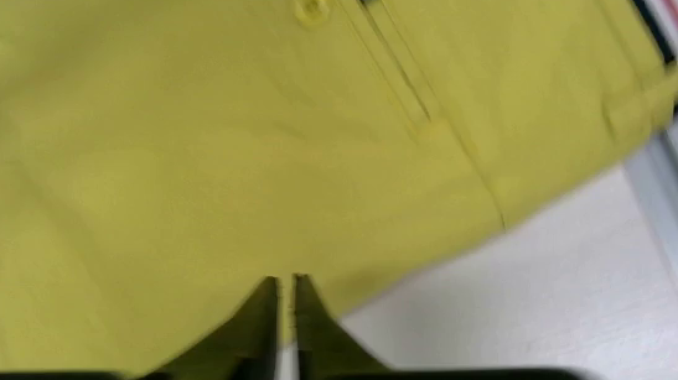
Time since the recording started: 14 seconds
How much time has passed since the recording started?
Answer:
14 seconds have passed since the recording started.
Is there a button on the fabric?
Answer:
Yes, there is a button near the top of the fabric.
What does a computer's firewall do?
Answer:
A firewall monitors network traffic and blocks connections that its rules do not allow.
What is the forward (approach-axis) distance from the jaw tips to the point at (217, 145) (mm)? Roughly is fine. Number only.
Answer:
107
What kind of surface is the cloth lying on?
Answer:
It is lying on a smooth, white or pale grey surface.
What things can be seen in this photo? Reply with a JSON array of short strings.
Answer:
["yellow garment with a button", "white surface", "dark gripper fingers"]
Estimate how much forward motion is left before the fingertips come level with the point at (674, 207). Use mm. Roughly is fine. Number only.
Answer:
54
